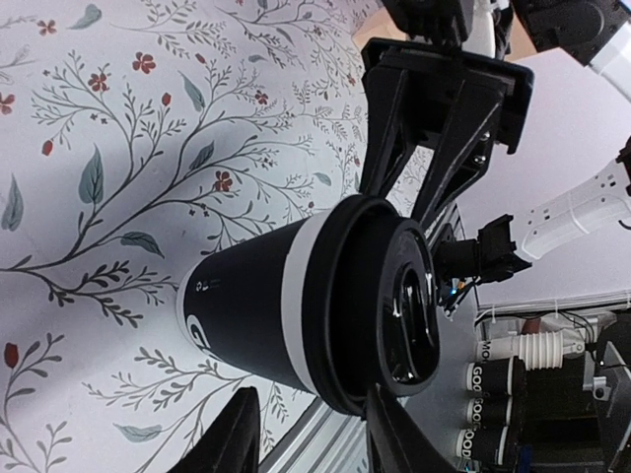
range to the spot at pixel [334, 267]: 10.0cm
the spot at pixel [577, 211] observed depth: 32.8cm
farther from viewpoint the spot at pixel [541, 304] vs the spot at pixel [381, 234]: The spot at pixel [541, 304]
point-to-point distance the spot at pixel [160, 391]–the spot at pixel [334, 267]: 13.2cm
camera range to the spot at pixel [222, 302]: 13.7cm
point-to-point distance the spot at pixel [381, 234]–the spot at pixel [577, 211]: 37.7cm
